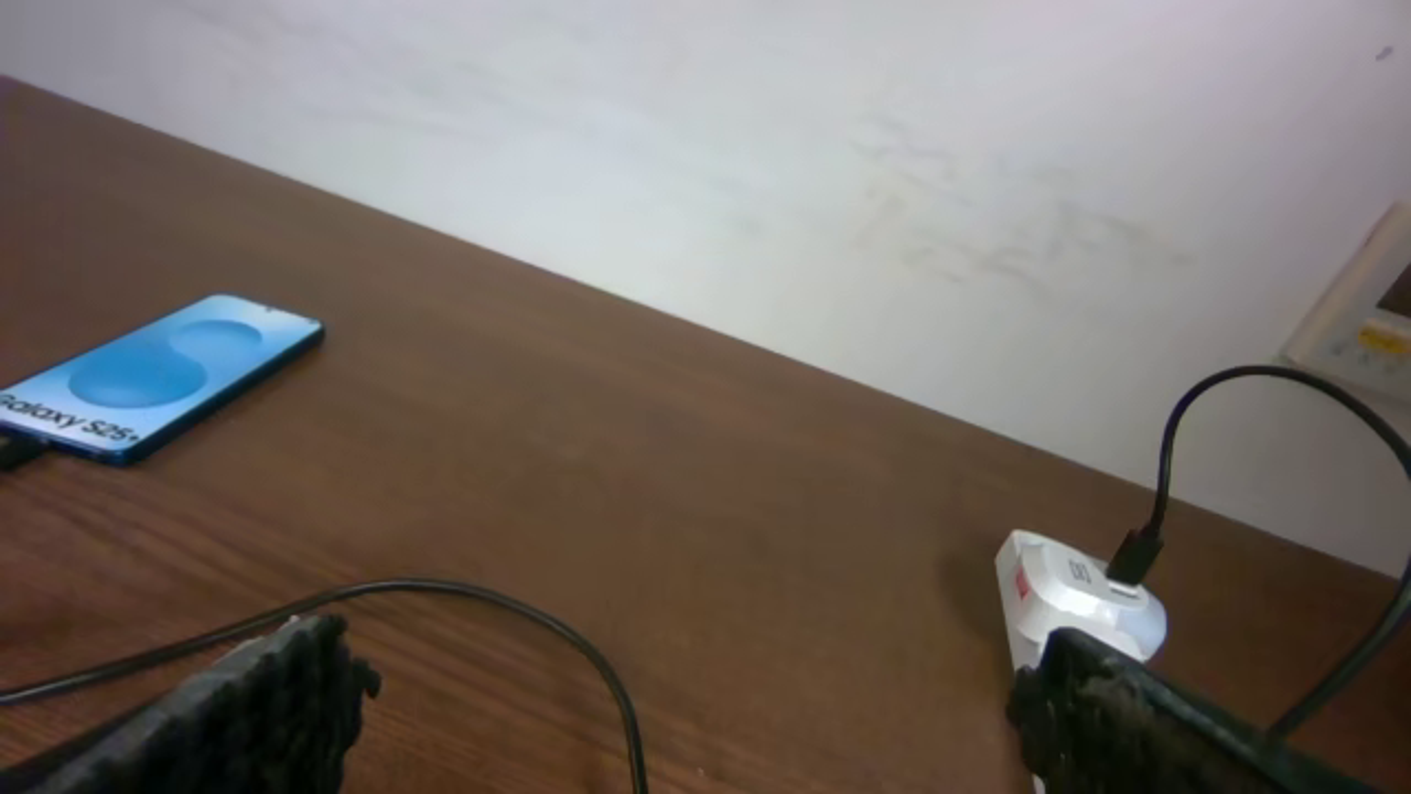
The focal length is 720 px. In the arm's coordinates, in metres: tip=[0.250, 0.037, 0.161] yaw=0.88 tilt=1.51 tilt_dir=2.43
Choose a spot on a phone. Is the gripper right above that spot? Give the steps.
Phone: pixel (124, 395)
Where the gripper would land: below the image
Gap right in the image ≈ -0.250 m
Gap up in the image ≈ 0.236 m
Image right, in the arm's axes = (cos(yaw), sin(yaw)) = (cos(0.88), sin(0.88)) = (0.637, 0.771)
Image up, in the arm's axes = (-sin(yaw), cos(yaw)) = (-0.771, 0.637)
Move = gap right × image right + gap up × image up = -0.250 × (0.637, 0.771) + 0.236 × (-0.771, 0.637) = (-0.341, -0.042) m
Goal = tip + move = (0.250, 0.037) + (-0.341, -0.042) = (-0.091, -0.005) m
Distance to move = √((-0.341)² + (-0.042)²) = 0.344 m
Lined up (within 0.02 m)? 0.344 ≥ 0.02, so no
